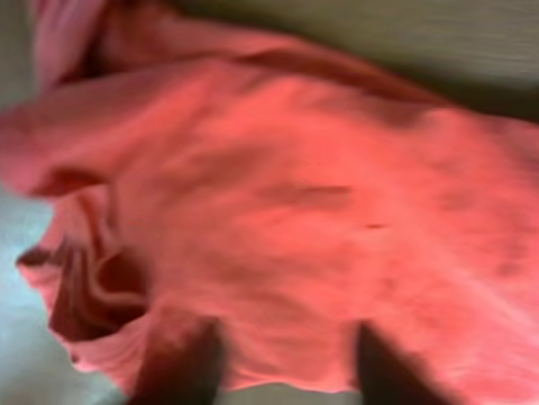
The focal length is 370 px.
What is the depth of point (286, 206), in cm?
18.5
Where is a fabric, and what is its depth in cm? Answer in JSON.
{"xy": [291, 200], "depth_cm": 18.4}
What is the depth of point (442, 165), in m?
0.169
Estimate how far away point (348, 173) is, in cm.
17.8
